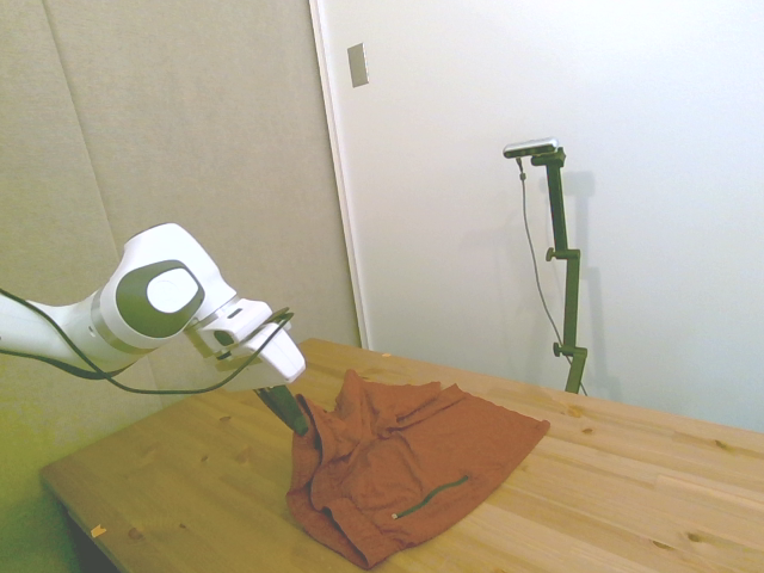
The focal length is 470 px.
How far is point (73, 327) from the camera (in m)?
0.54
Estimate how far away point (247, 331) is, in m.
0.57
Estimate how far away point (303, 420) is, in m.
0.68
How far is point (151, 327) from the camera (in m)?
0.51
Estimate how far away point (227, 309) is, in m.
0.61
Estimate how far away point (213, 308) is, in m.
0.60
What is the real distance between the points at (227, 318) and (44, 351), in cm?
20.0
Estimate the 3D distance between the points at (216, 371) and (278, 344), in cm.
17.6
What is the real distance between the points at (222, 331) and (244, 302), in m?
0.06
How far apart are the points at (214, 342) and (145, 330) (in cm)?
10.2
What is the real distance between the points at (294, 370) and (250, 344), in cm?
6.3
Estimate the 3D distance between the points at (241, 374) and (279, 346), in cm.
10.9
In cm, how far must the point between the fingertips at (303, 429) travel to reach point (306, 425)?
0.9
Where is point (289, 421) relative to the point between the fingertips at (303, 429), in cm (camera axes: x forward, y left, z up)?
-1.5, 1.8, 1.5
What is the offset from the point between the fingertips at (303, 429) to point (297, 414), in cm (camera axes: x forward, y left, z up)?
-1.4, 0.6, 2.5
